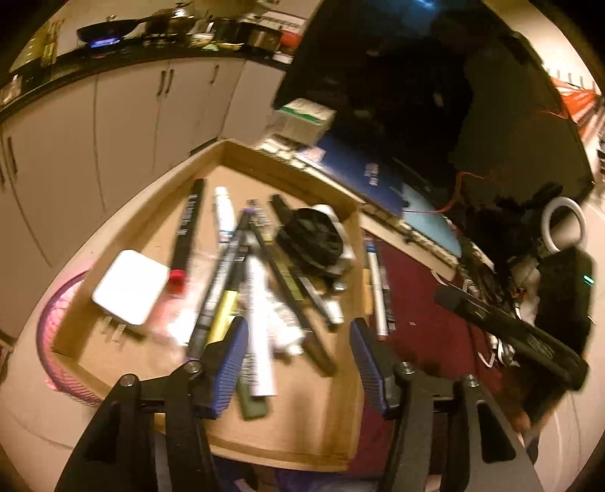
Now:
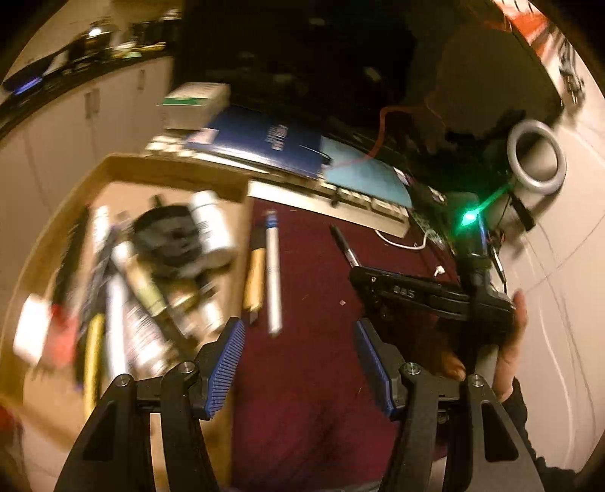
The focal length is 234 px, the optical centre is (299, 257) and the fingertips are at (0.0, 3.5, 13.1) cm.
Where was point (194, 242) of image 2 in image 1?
[340, 248]
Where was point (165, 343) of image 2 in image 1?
[303, 331]
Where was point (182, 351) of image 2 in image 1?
[317, 341]
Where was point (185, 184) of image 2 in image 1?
[296, 192]
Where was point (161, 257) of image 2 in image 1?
[310, 252]
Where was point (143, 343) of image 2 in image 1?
[281, 326]
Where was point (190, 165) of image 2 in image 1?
[308, 176]
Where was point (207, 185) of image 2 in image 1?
[319, 200]
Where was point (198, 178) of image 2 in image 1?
[312, 191]
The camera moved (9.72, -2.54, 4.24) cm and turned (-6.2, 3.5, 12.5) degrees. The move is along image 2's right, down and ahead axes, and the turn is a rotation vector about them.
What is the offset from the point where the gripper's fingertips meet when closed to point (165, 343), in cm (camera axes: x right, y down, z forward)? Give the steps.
In image 1: (303, 331)
Lens distortion: too large to triangulate
Estimated depth ≈ 13.6 cm
Right of the camera ≈ -9.4 cm
Down from the camera ≈ 6.0 cm
Offset = (right, down, depth) - fingertips = (-9.4, 6.0, 13.6) - (0.0, 3.5, 13.1) = (-9.4, 2.5, 0.5) cm
Is that point where the fingertips would close? no
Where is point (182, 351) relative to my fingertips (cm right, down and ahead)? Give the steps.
In image 1: (317, 341)
Lens distortion: too large to triangulate
Estimated depth ≈ 14.1 cm
Right of the camera ≈ -8.3 cm
Down from the camera ≈ 6.7 cm
Offset = (right, down, depth) - fingertips = (-8.3, 6.7, 14.1) - (0.0, 3.5, 13.1) = (-8.3, 3.2, 1.0) cm
Is that point where the fingertips would close? no
